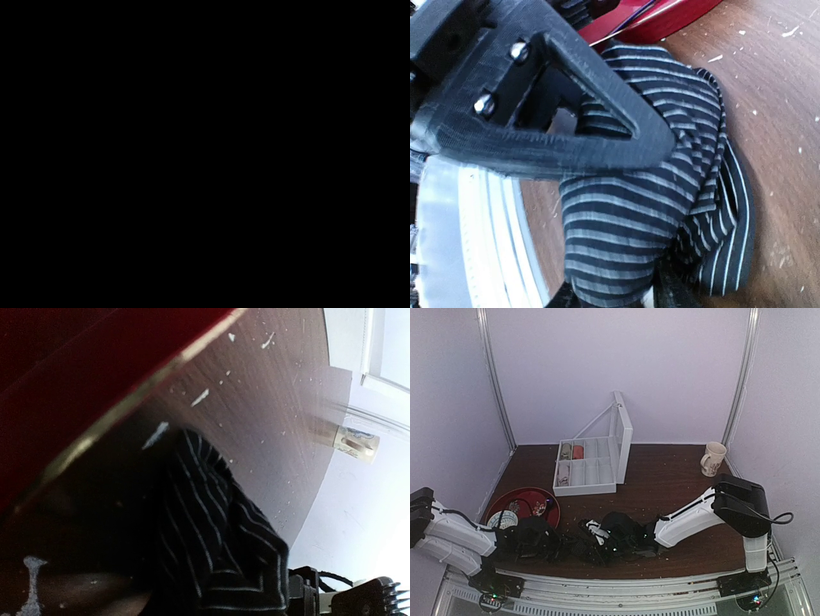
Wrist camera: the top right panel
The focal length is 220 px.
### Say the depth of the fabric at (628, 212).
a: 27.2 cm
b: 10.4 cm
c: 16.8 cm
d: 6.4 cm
d: 6.4 cm

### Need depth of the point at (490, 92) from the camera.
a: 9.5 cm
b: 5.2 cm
b: 5.2 cm

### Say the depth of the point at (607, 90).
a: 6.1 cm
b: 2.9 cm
a: 6.1 cm

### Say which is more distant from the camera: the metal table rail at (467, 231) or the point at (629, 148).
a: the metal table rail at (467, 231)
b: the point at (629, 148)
a: the metal table rail at (467, 231)

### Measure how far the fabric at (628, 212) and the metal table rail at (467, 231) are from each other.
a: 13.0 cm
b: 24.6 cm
b: 24.6 cm

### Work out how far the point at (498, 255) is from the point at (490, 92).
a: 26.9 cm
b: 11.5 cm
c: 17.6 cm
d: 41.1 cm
c: 17.6 cm

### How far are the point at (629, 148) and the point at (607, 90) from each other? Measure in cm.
1.8 cm

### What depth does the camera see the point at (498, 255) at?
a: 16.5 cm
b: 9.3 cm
a: 16.5 cm

